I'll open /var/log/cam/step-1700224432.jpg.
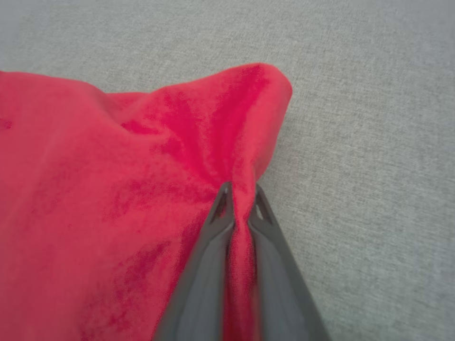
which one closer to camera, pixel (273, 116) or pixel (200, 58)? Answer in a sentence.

That would be pixel (273, 116).

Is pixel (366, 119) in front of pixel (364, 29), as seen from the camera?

yes

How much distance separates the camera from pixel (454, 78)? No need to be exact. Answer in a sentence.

Pixel (454, 78) sits about 14 cm away.

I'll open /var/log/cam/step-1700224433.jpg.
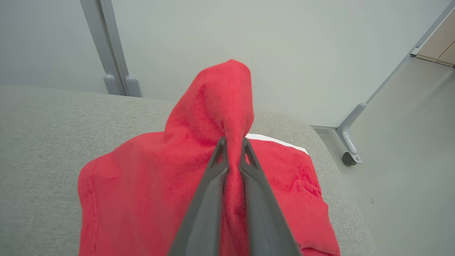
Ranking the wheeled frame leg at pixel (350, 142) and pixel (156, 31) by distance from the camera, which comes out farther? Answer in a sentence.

That's the wheeled frame leg at pixel (350, 142).

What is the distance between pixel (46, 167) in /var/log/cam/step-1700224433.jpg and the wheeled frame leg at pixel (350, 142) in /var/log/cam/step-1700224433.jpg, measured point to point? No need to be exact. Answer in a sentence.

It's about 103 cm.

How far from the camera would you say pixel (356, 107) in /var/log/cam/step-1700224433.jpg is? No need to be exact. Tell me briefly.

Maybe 77 cm.

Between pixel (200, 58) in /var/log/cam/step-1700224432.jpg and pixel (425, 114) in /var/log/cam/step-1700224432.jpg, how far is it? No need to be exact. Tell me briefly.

Approximately 15 cm.

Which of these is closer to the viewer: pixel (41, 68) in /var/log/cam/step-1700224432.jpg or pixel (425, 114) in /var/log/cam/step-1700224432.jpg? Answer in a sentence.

Pixel (425, 114) in /var/log/cam/step-1700224432.jpg is nearer.

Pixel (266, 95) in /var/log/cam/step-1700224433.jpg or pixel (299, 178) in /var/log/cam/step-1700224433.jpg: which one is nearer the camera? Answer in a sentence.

The nearer one is pixel (299, 178) in /var/log/cam/step-1700224433.jpg.

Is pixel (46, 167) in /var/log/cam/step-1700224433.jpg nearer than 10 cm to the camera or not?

no

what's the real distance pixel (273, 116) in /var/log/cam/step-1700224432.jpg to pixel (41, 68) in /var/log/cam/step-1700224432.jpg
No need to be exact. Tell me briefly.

21 cm

